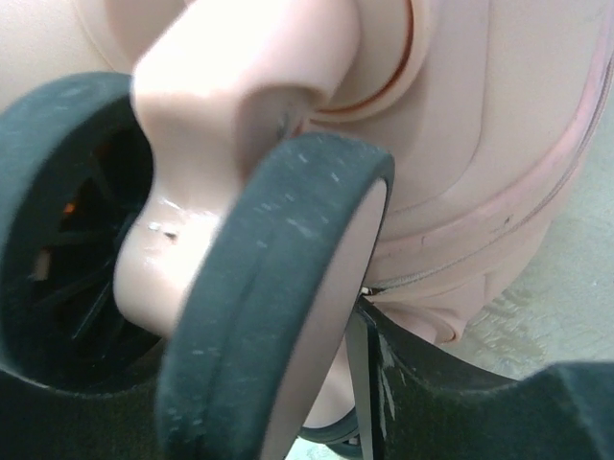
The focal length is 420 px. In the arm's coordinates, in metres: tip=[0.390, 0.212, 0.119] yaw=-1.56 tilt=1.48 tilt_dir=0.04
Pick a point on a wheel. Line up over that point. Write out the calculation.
Wheel: at (50, 187)
Where the gripper would land: (348, 392)
Gap right in the picture ≈ -0.008 m
Gap up in the picture ≈ -0.023 m, after correcting for the viewing angle (in raw pixels, the point is above the landing spot)
Picture right, in the arm's axes = (cos(yaw), sin(yaw)) = (cos(-1.56), sin(-1.56)) = (0.011, -1.000)
Picture up, in the arm's axes = (-sin(yaw), cos(yaw)) = (1.000, 0.011)
Move = gap right × picture right + gap up × picture up = -0.008 × (0.011, -1.000) + (-0.023) × (1.000, 0.011) = (-0.023, 0.008) m
New position = tip + move = (0.390, 0.212) + (-0.023, 0.008) = (0.367, 0.220) m
Distance to move = √((-0.023)² + 0.008²) = 0.024 m
Already lined up (within 0.02 m)? 0.024 ≥ 0.02, so no
